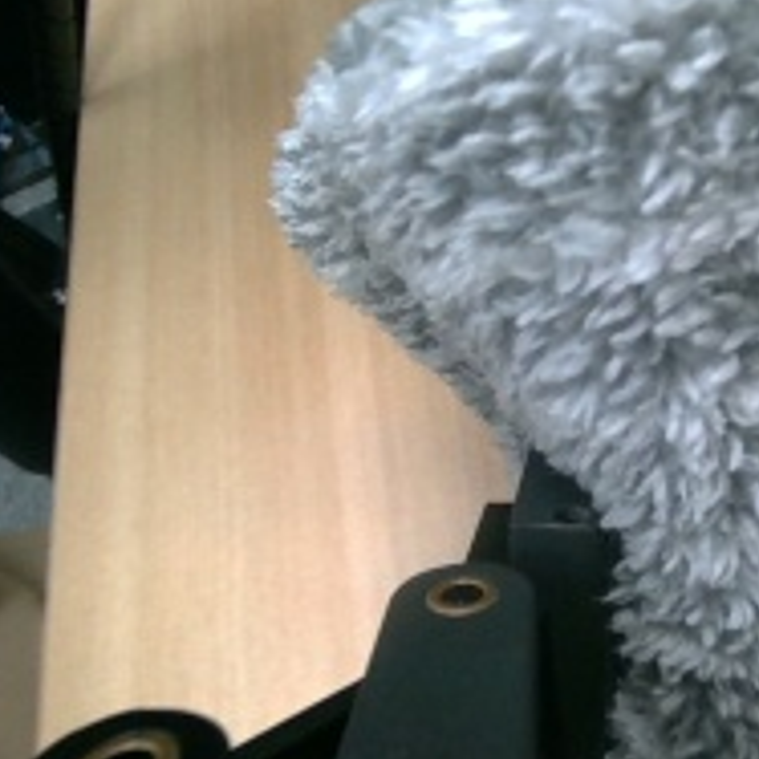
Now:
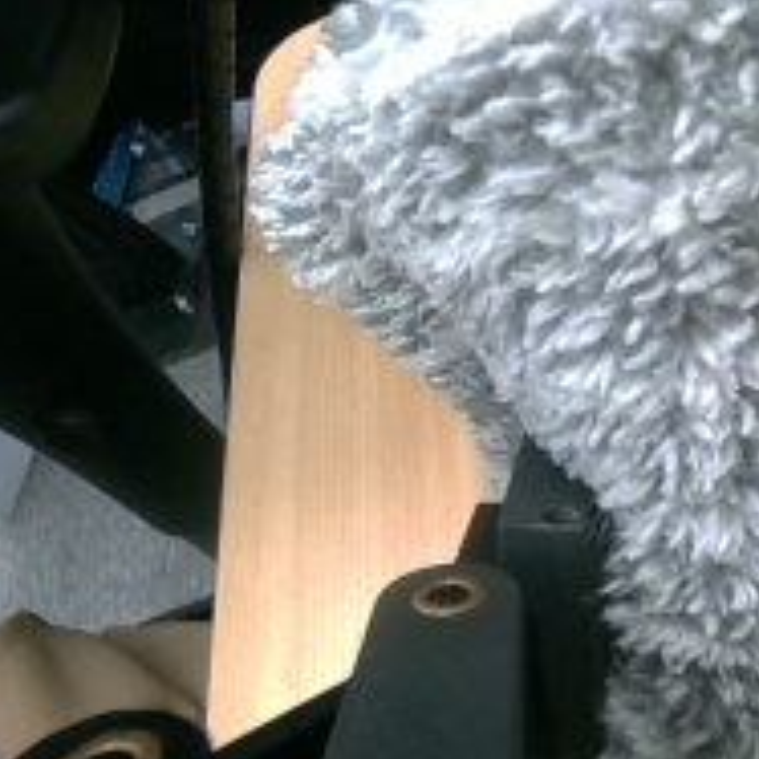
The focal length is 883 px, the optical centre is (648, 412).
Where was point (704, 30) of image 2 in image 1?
moved
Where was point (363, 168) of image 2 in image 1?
moved
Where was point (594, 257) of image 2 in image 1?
moved
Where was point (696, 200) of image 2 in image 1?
moved
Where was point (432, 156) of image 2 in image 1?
moved
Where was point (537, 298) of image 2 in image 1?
moved
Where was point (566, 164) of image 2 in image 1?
moved
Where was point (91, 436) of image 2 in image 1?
out of view
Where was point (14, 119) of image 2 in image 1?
out of view
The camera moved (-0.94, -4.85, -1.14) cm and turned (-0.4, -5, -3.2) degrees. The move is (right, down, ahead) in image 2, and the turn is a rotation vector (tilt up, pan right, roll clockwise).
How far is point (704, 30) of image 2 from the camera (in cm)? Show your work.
Match in image 1: it moved, so can't triangulate
Depth by eye: about 6.8 cm
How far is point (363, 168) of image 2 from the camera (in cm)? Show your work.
Match in image 1: it moved, so can't triangulate
Depth by eye: about 7.8 cm
